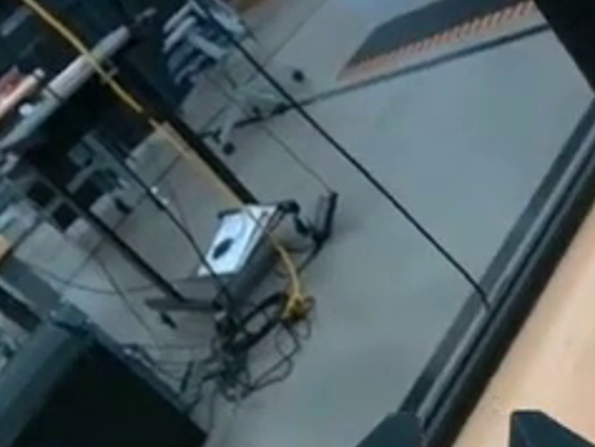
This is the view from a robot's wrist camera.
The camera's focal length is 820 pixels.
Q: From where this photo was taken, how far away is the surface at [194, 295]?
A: 329.6 cm
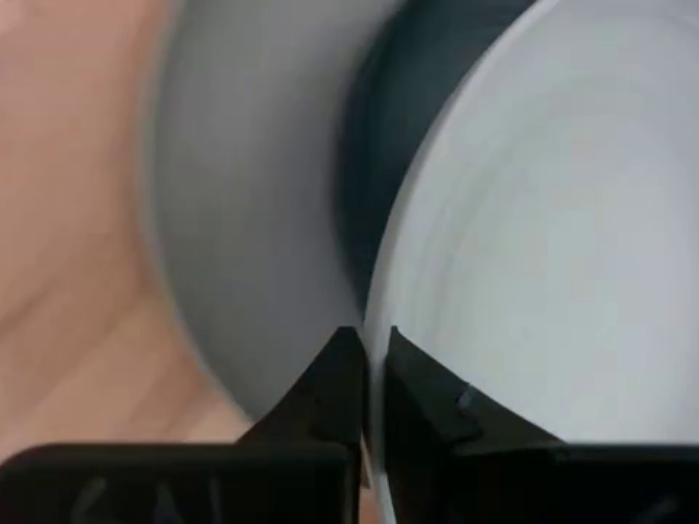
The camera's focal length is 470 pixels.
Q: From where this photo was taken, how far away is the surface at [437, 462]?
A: 6.1 cm
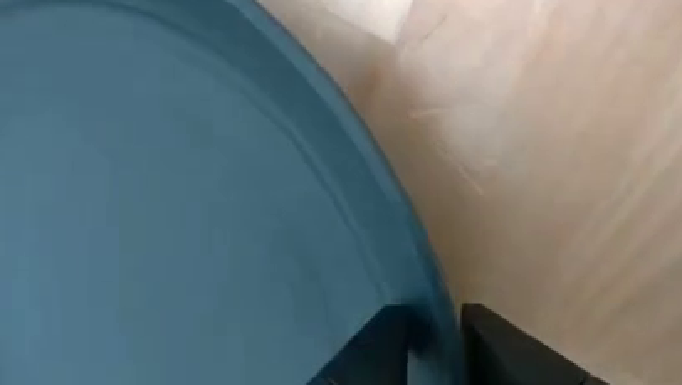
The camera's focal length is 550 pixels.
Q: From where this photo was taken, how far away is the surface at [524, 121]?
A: 10.6 cm
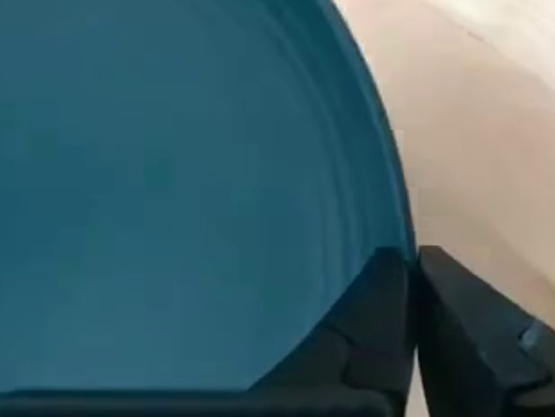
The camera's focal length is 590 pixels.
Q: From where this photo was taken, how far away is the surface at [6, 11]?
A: 14.1 cm
